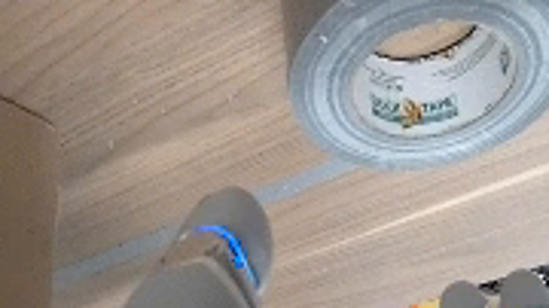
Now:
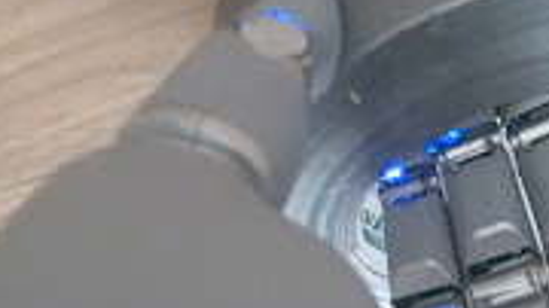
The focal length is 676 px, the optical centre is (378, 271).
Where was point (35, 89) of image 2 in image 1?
[154, 9]
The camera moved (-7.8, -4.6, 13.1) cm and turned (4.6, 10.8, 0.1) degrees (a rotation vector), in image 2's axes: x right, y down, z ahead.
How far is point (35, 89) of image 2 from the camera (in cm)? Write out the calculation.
Same point in image 1: (154, 9)
Lens distortion: small, but non-square pixels can throw off triangulation
Depth ~ 17.8 cm
